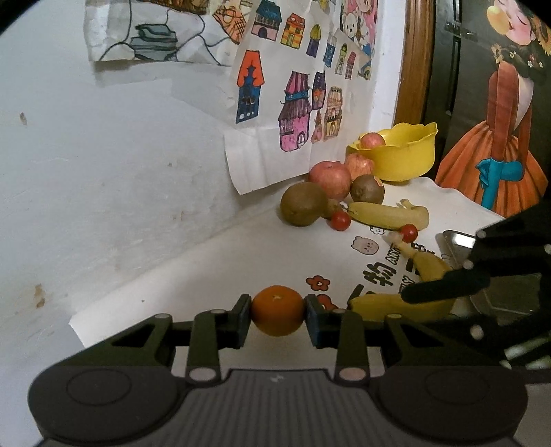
Sorting objects by depth in ascending order, with depth measured from the camera, which comes first, the kiwi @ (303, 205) or the orange @ (278, 308)?
the orange
Suppose a depth sensor's output is colored so far things are bright and near things are dark. Which of the cherry tomato @ (341, 221) or the orange @ (278, 308) shows up darker?
the orange
